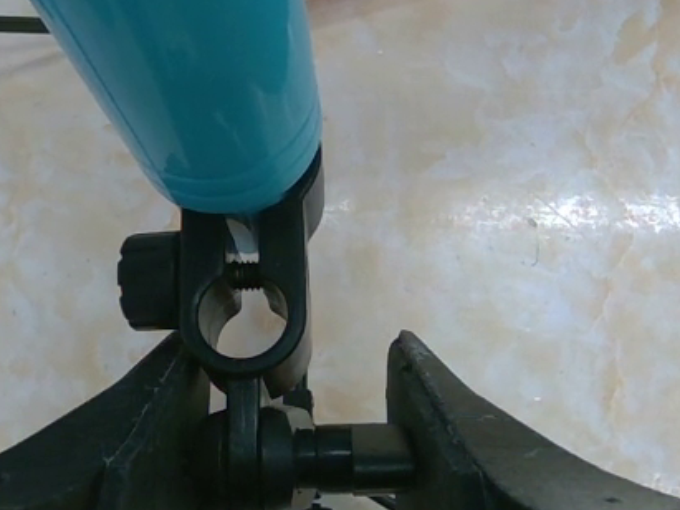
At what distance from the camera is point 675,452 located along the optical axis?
0.295 meters

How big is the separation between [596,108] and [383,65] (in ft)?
0.325

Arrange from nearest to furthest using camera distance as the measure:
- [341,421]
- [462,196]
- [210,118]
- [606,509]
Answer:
[606,509]
[210,118]
[341,421]
[462,196]

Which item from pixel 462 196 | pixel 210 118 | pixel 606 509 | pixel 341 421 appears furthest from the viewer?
pixel 462 196

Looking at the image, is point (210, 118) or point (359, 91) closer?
point (210, 118)

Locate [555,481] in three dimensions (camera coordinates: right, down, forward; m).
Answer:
(0.022, 0.023, 0.075)

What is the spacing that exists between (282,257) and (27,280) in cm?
22.8

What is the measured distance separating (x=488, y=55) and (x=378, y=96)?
2.20 inches

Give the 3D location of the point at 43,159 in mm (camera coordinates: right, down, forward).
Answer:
(-139, -45, 326)

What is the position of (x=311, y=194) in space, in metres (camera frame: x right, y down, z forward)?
(-0.005, -0.011, 0.130)

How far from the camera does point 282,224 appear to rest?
12.6 cm

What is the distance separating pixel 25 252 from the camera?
0.315 metres

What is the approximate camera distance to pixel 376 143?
328 mm

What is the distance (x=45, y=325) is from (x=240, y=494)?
0.735 feet

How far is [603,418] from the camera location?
0.978ft

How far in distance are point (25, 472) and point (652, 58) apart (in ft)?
1.110

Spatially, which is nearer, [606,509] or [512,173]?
[606,509]

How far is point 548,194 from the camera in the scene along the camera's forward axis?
1.057 feet

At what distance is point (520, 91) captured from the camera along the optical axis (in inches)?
13.18

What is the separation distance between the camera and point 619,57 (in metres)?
0.339

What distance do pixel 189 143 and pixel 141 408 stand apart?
39 millimetres

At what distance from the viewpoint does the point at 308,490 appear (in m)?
0.117

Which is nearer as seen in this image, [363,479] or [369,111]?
[363,479]
